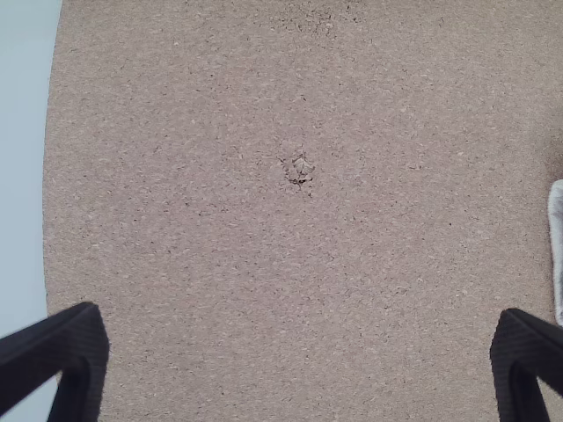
The surface at x=369, y=386 appears at a camera distance of 8.3 inches.
The distance from the camera to the surface at x=223, y=92 is 8.0 inches.
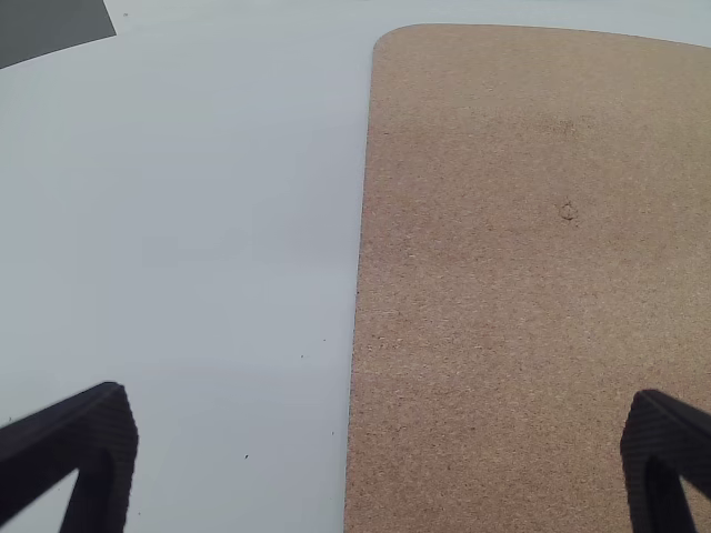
The surface at x=27, y=413 appears at a camera distance of 11.9 inches.
The distance from the camera to the surface at x=386, y=68 is 16.6 inches.
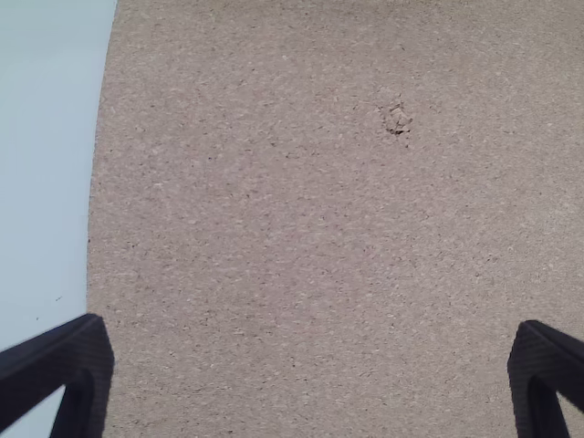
The surface at x=375, y=318 appears at a camera distance of 7.6 inches.
The distance from the camera to the surface at x=194, y=22 is 7.3 inches.
